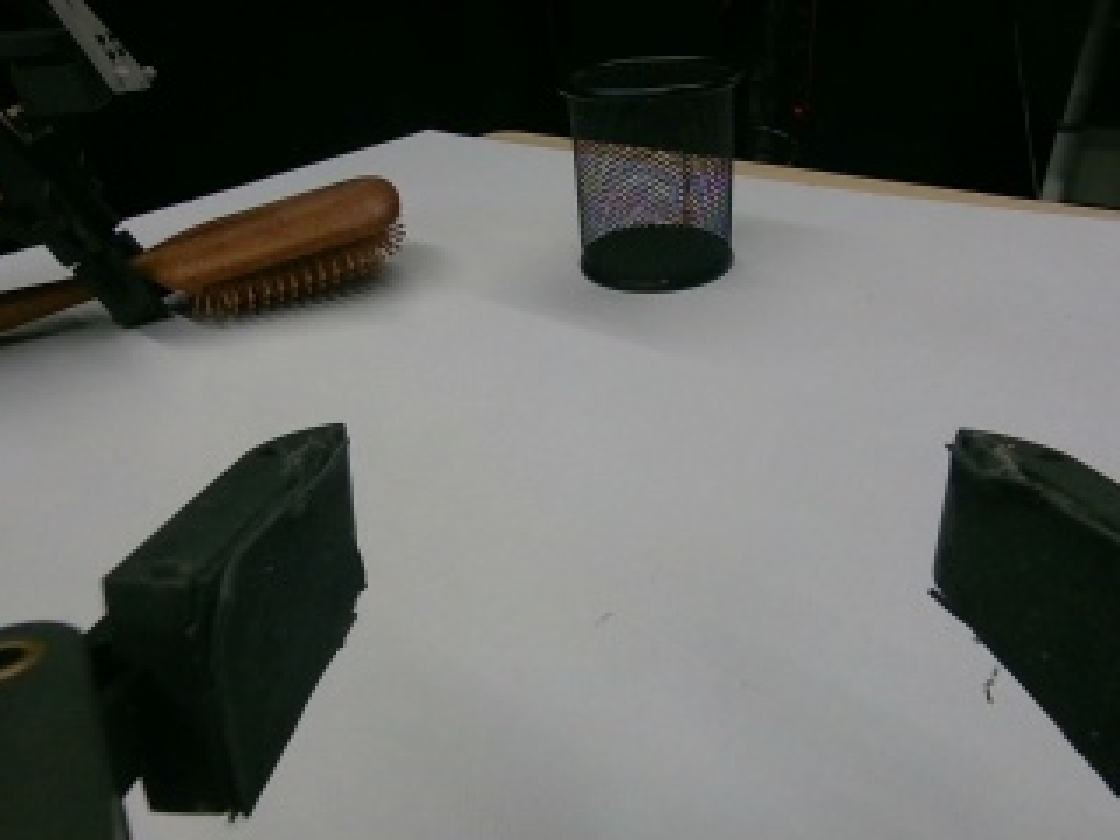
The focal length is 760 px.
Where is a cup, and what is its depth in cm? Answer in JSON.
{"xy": [649, 103], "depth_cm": 33.6}
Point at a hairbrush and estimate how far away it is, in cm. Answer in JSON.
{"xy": [267, 257], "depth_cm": 38.4}
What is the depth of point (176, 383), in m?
0.35
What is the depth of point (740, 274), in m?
0.40
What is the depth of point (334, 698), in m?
0.20
